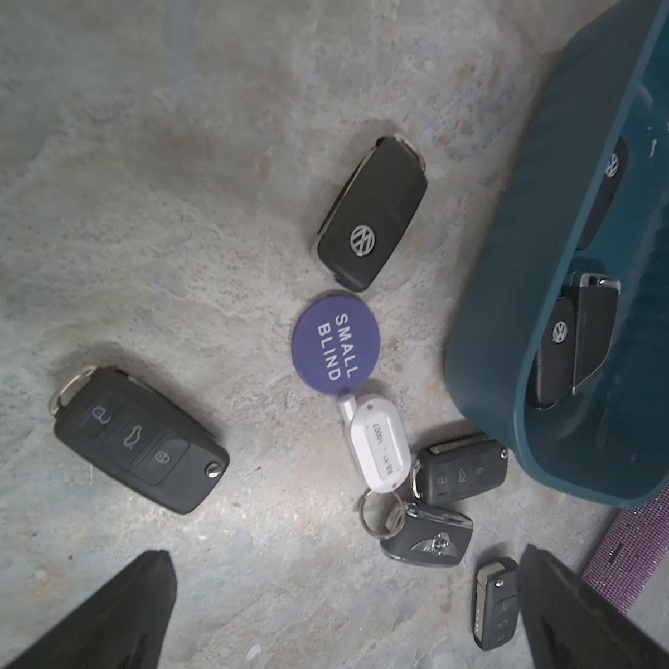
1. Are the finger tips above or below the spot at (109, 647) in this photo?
Above
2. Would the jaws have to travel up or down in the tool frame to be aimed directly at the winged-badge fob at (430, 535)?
Down
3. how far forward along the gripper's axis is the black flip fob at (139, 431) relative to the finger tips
0.053 meters
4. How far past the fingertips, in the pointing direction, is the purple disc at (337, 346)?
0.103 meters
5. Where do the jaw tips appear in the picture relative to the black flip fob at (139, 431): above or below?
Below
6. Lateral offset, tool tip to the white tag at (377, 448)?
Right by 0.015 meters
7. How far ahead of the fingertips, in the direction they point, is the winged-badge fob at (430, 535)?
0.086 meters
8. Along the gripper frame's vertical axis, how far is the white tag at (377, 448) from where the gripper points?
Down by 0.044 meters
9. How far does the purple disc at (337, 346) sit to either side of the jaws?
Left by 0.006 meters
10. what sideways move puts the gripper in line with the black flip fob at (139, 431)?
Left by 0.080 meters
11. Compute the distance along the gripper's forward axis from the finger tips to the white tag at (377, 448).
0.091 meters
